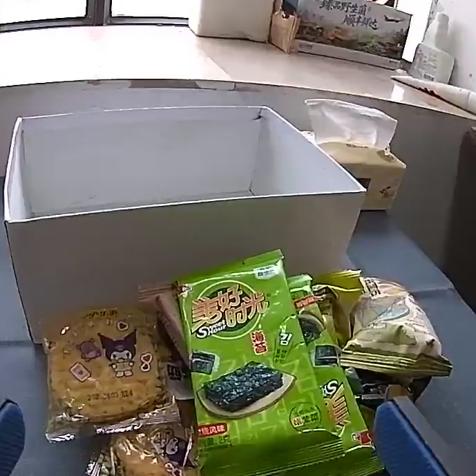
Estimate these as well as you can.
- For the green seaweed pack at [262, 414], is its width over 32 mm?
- yes
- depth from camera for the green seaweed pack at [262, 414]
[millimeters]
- ~224 mm
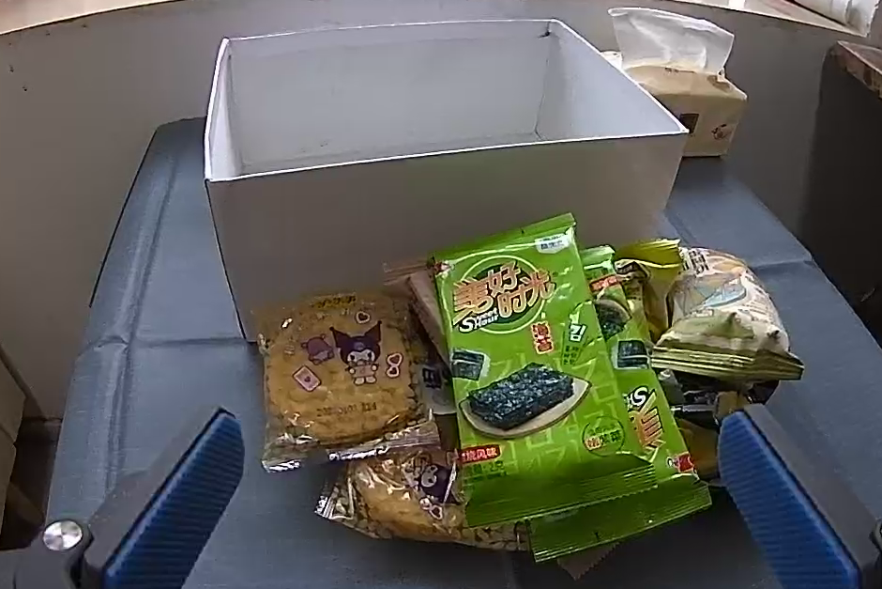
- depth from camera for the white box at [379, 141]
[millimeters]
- ~496 mm
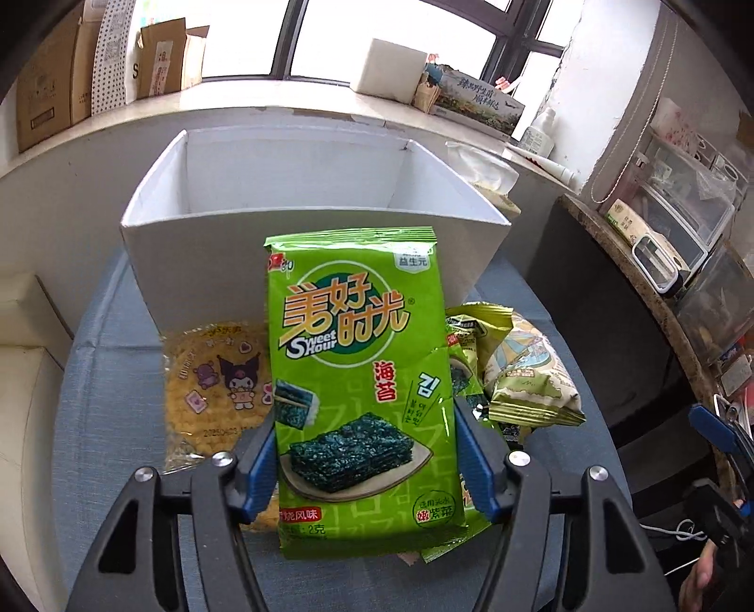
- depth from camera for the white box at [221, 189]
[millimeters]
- ~286 mm
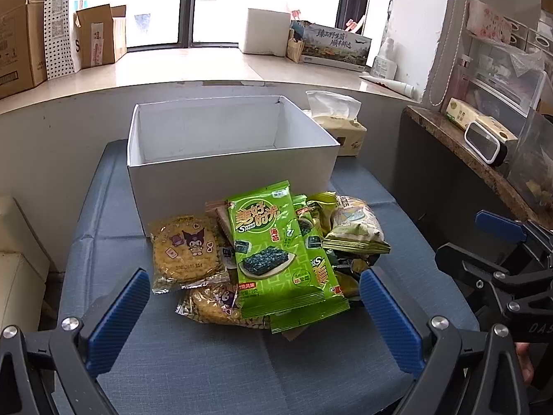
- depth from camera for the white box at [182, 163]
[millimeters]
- ~276 mm
